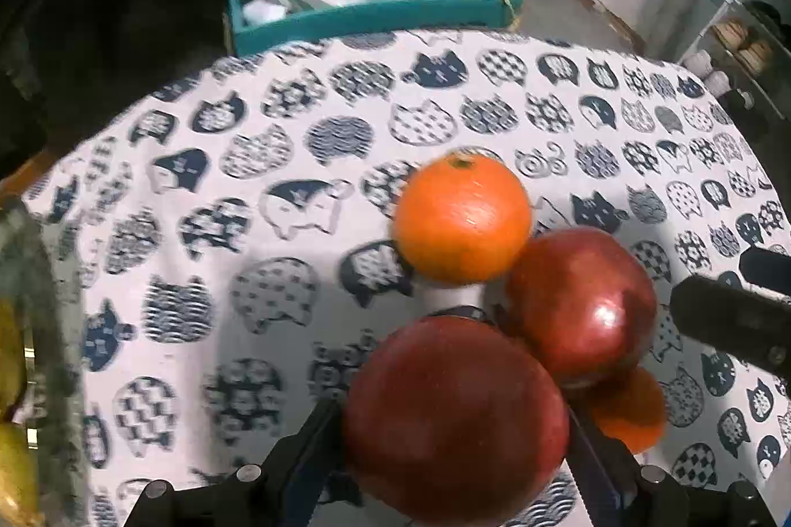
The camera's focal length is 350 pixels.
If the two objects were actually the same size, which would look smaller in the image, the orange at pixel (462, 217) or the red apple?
The orange
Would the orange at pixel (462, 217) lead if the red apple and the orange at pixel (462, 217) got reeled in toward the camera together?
No
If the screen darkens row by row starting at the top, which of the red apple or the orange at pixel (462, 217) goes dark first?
The orange
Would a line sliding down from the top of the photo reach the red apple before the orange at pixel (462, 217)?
No
